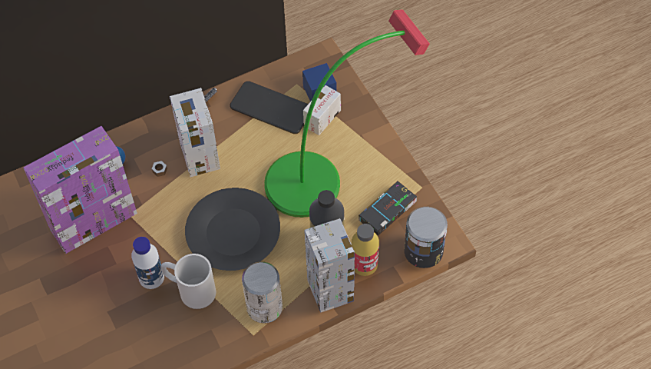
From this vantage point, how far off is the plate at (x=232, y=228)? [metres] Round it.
2.2
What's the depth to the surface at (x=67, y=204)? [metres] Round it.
2.1
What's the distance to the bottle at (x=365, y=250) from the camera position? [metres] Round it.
2.1
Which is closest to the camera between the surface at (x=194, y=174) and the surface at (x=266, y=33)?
surface at (x=194, y=174)
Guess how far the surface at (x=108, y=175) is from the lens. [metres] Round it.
2.1
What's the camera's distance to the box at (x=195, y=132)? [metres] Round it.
2.2
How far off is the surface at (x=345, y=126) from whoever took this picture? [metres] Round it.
2.3
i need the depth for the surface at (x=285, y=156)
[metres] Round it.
2.3
